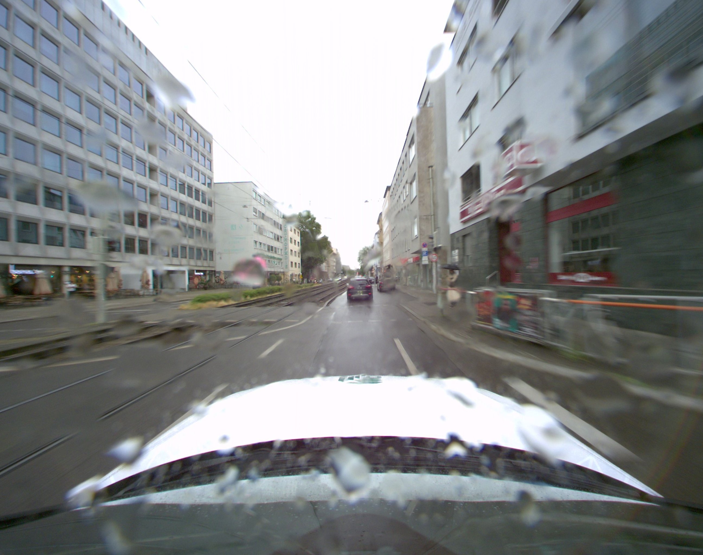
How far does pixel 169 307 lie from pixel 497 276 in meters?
18.1

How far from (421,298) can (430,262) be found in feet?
24.1

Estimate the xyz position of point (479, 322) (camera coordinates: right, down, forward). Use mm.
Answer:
(2968, 1097, 6317)

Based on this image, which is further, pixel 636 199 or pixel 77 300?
pixel 77 300

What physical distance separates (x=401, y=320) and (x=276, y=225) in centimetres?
6054

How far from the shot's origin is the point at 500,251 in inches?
478

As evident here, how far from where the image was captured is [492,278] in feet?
40.0

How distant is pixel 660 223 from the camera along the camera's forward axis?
5192mm

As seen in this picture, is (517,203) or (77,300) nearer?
(517,203)

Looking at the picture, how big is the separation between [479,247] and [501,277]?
6.21ft

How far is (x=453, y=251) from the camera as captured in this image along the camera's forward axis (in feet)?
54.8

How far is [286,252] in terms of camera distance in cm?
6866

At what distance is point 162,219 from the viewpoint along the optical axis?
3680cm

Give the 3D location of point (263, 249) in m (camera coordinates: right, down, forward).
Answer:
(-19.37, -5.31, 54.64)

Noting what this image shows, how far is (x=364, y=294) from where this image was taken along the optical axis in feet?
55.2

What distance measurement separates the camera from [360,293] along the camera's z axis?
16865 millimetres

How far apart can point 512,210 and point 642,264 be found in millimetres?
5382

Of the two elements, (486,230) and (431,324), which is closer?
(431,324)

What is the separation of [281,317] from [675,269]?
1010 centimetres

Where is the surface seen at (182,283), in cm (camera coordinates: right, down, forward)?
(-2392, 98, 3618)

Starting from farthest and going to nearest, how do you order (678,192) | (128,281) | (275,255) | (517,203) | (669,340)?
(275,255)
(128,281)
(517,203)
(678,192)
(669,340)

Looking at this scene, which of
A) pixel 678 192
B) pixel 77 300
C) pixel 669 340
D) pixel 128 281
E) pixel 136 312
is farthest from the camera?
pixel 128 281

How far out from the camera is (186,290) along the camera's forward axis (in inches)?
1407
